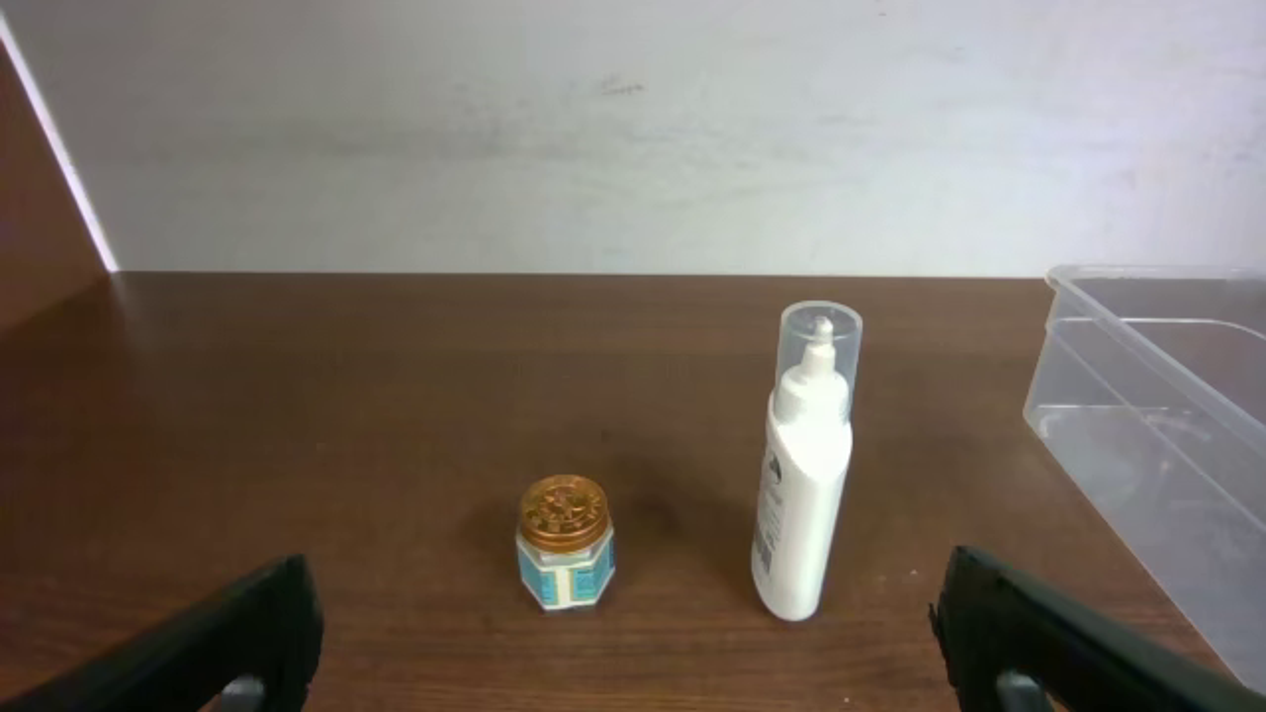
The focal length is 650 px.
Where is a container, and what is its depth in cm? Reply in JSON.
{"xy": [1144, 408], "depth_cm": 31.1}
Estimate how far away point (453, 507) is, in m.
0.354
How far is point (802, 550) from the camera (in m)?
0.261
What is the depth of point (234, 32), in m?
0.541
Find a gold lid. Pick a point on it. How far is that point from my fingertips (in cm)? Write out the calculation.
Where the fingertips would meet: at (629, 584), depth: about 9.5 cm
Gold lid: at (564, 517), depth: about 27.5 cm
Ahead = object depth - fingertip depth = 27.5 - 9.5 = 18.0 cm
Right of the fingertips: about -2.9 cm
Down from the fingertips: about 3.5 cm
Distance = sqrt(ahead^2 + right^2 + down^2) = sqrt(18.0^2 + (-2.9)^2 + 3.5^2) = 18.6 cm
